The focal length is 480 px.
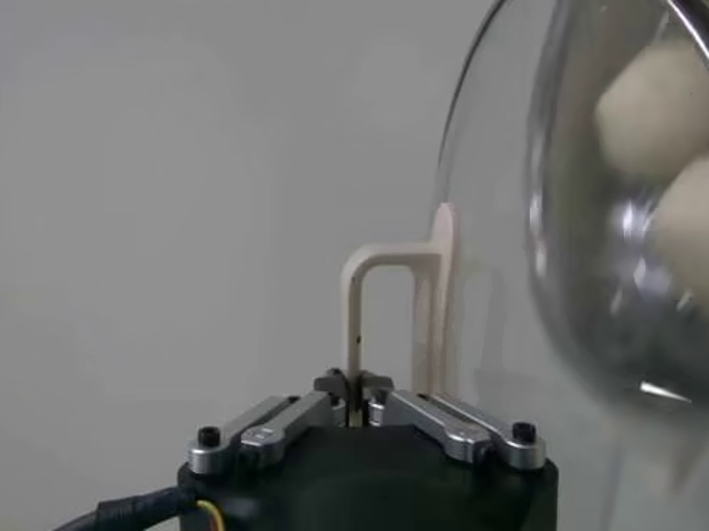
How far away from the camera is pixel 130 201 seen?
0.55 meters

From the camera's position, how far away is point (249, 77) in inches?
20.77

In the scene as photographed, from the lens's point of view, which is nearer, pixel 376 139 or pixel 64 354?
pixel 376 139

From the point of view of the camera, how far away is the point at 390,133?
0.54m

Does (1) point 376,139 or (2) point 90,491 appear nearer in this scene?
(1) point 376,139

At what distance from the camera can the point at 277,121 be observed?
1.757 feet

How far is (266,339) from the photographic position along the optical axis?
0.58 metres

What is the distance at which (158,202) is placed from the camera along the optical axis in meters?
0.55

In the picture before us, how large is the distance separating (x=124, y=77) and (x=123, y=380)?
371 millimetres

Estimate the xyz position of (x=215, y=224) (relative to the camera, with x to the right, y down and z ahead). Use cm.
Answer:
(-16.5, -4.9, 55.6)

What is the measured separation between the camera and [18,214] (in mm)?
554

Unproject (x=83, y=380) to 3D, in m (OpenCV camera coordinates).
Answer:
(-0.355, 0.150, 0.593)

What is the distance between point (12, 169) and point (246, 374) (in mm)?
377

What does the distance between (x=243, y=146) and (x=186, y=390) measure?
1.027ft

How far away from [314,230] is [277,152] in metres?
0.10

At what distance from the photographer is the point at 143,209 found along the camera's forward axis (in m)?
0.55
